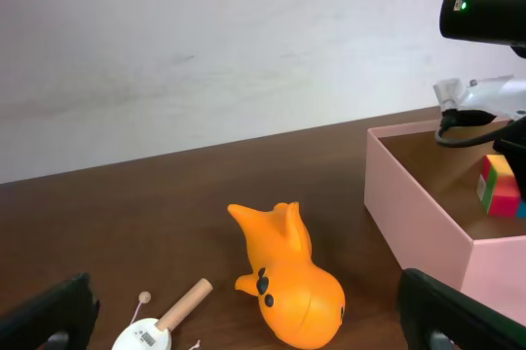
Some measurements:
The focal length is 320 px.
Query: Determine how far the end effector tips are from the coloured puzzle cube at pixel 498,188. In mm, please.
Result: I estimate 337 millimeters.
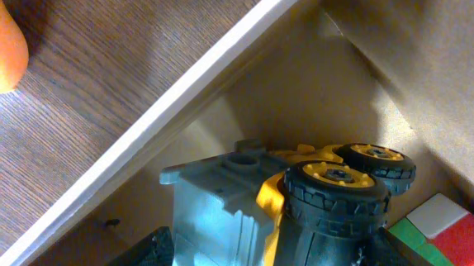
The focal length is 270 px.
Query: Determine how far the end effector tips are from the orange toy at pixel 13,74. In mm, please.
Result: I estimate 138 millimeters.
